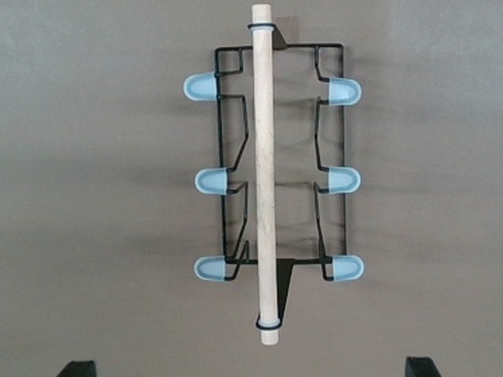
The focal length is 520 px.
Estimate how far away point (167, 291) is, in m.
0.58
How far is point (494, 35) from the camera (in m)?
0.52
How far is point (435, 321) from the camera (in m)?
0.56
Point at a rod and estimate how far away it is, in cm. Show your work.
Location: (262, 20)
Opposite edges: (261, 4), (268, 343)
Size in the image = √((268 − 261)² + (343 − 4)²) = 339 px
True size ≈ 25.2 cm
Depth = focal length × true size / size in the image = 520 × 25.2 / 339 = 38.7 cm
